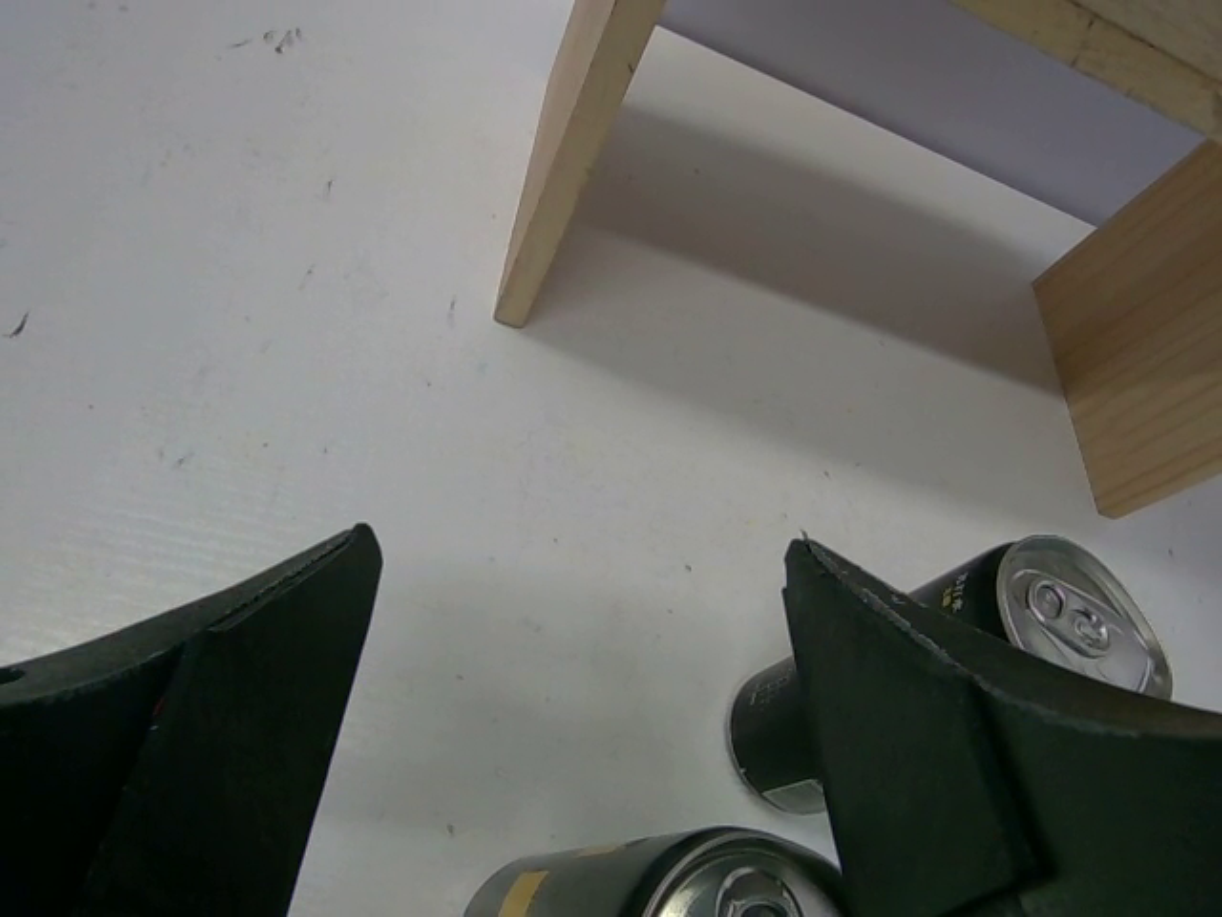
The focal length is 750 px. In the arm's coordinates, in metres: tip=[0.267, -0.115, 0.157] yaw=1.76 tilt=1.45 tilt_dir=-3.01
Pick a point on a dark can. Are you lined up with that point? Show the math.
Dark can: at (715, 870)
Where the gripper would land, going straight down: (432, 712)
Error right in the image ~ 0.031 m
Error up in the image ~ -0.055 m
Image right, in the arm's axes = (cos(yaw), sin(yaw)) = (cos(1.76), sin(1.76)) = (-0.188, 0.982)
Image up, in the arm's axes = (-sin(yaw), cos(yaw)) = (-0.982, -0.188)
Move = error right * image right + error up * image up = 0.031 * (-0.188, 0.982) + (-0.055) * (-0.982, -0.188) = (0.048, 0.041) m
Target = tip + move = (0.267, -0.115) + (0.048, 0.041) = (0.315, -0.074) m
Distance to move = sqrt(0.048**2 + 0.041**2) = 0.063 m
Lined up (within 0.02 m)? 0.063 >= 0.02, so no
